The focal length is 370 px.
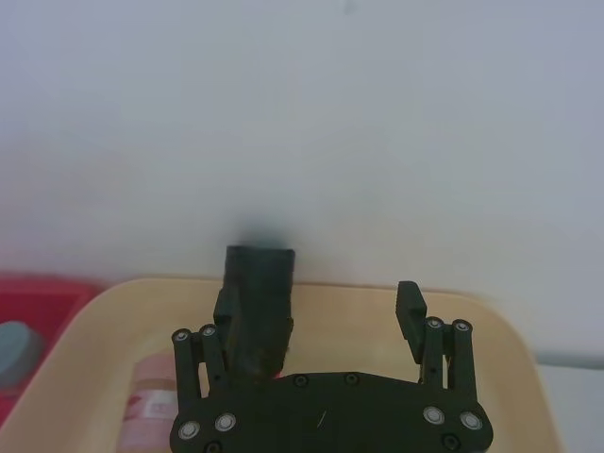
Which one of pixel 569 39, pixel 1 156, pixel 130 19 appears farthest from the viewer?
pixel 1 156

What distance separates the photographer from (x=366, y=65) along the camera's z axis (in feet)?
0.56

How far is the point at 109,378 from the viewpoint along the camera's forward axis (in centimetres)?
33.6

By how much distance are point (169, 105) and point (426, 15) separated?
13.9 centimetres

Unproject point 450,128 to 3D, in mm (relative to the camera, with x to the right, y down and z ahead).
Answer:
(73, -49, 184)

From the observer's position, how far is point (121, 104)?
0.703 ft

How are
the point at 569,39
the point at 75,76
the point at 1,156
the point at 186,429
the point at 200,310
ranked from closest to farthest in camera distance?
the point at 186,429 < the point at 569,39 < the point at 75,76 < the point at 1,156 < the point at 200,310

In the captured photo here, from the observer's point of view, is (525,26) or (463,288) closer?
(525,26)

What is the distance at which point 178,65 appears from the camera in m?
0.19

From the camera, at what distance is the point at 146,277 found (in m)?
0.36

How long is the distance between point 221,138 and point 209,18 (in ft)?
0.22

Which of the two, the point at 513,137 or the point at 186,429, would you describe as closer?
the point at 186,429

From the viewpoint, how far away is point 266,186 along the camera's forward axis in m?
0.24

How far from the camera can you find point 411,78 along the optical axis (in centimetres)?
17.0

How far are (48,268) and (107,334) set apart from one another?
0.10 m

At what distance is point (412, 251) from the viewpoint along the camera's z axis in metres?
0.26

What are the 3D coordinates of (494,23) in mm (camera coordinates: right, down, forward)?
(76, -82, 147)

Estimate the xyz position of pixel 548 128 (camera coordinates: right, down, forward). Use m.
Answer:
(0.116, -0.046, 0.173)

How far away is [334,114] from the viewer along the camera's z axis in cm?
19.2

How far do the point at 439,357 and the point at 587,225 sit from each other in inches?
5.62

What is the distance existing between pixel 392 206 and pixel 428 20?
4.19 inches

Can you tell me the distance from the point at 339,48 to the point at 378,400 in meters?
0.14

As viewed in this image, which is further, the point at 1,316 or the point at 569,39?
the point at 1,316
